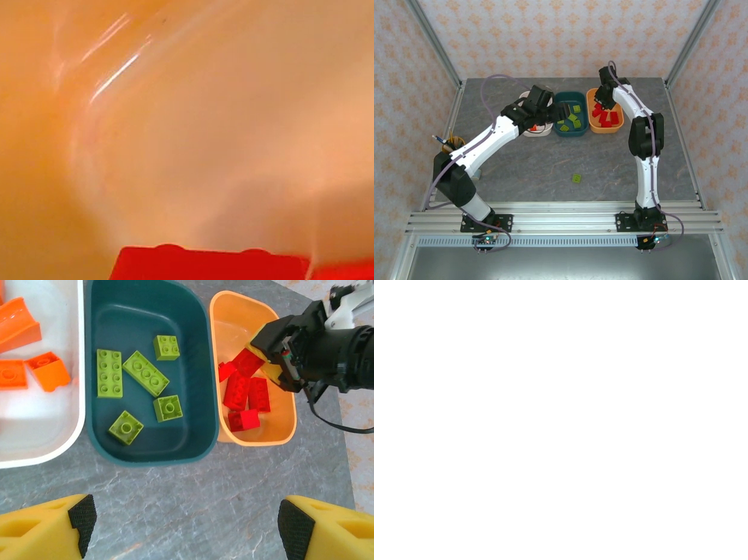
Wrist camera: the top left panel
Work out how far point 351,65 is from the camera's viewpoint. 152 millimeters
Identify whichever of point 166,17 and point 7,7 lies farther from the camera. Point 166,17
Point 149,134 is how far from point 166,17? 41 millimeters
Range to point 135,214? 178 millimeters
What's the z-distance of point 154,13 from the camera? 163 millimeters
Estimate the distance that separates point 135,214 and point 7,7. 84 millimeters
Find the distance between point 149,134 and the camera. 176 millimeters
